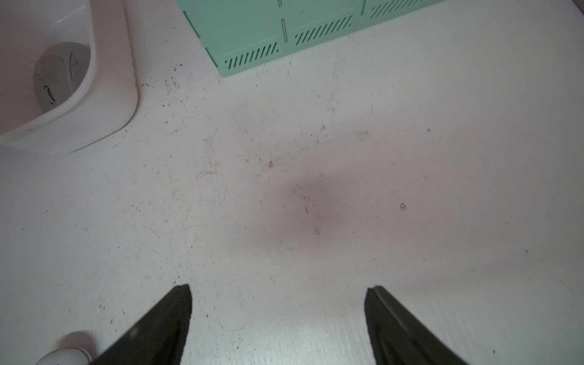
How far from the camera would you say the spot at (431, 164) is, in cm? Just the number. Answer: 19.3
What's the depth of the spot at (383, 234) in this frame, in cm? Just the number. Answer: 18.6
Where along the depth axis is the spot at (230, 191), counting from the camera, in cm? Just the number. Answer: 21.9
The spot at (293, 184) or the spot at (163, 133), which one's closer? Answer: spot at (293, 184)
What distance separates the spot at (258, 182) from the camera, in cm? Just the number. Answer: 21.6
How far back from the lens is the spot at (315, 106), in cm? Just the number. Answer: 22.5
